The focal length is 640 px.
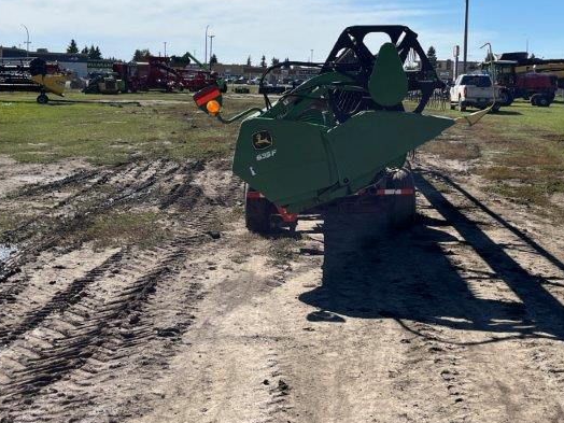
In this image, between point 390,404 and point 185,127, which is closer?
point 390,404

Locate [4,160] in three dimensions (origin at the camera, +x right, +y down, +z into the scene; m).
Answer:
(-6.72, -1.29, 16.41)

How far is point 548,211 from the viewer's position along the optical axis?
35.9 feet

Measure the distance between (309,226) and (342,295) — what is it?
320cm

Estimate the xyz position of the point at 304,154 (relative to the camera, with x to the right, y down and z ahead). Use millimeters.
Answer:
(251, -637, 7084)

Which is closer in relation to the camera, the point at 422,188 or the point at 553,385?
the point at 553,385

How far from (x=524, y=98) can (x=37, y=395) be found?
136ft

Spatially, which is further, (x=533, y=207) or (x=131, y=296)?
(x=533, y=207)

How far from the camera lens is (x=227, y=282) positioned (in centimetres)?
733

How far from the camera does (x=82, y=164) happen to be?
53.5ft

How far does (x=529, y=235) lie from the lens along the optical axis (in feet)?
30.5

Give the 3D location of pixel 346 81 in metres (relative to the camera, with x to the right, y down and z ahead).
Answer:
(0.85, -1.73, 8.35)

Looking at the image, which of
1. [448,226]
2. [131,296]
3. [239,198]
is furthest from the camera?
[239,198]

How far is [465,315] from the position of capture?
6150 millimetres

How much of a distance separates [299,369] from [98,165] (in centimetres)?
1222

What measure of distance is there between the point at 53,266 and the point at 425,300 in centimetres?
436

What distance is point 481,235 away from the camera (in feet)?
30.7

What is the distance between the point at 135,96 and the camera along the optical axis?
55749 mm

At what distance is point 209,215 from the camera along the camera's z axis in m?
10.8

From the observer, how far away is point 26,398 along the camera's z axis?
4770mm

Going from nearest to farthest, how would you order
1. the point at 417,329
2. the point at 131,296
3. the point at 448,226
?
the point at 417,329
the point at 131,296
the point at 448,226

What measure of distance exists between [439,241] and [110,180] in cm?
794

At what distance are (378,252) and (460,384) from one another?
370 cm
